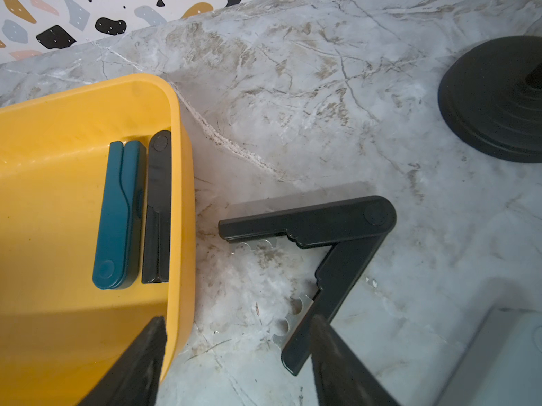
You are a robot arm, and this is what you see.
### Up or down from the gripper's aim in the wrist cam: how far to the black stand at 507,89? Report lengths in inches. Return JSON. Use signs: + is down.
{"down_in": -3.0}

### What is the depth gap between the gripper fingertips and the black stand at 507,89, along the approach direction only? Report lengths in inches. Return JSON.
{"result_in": 6.0}

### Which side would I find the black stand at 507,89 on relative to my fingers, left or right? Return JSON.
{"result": "right"}

